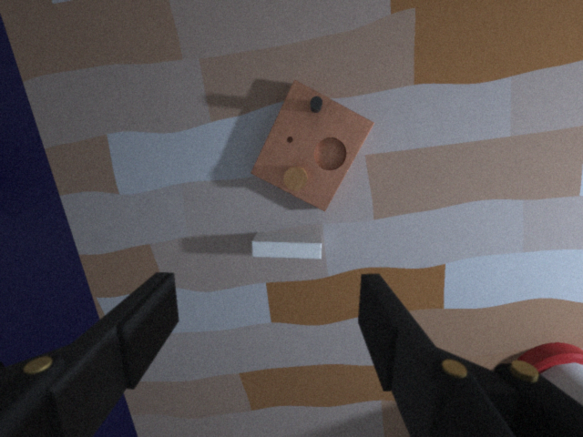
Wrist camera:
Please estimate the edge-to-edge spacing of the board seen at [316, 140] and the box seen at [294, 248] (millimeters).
27

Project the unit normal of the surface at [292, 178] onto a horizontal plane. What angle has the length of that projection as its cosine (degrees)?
90

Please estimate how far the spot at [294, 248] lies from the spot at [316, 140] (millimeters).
101

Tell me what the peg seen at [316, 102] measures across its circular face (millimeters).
10

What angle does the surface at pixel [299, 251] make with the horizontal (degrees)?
0

